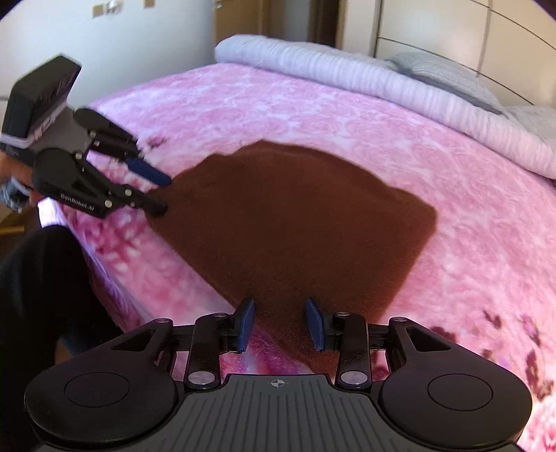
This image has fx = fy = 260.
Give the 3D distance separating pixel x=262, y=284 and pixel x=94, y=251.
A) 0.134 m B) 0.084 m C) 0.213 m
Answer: C
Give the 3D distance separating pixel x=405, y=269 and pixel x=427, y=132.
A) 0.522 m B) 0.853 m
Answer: A
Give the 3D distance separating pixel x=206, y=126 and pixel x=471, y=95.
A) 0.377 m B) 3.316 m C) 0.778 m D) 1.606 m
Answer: C
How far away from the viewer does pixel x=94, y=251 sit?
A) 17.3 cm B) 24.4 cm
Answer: B
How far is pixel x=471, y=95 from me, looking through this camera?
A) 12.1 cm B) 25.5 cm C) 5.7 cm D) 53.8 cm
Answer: D
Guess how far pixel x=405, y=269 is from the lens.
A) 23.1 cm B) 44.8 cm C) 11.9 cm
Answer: A
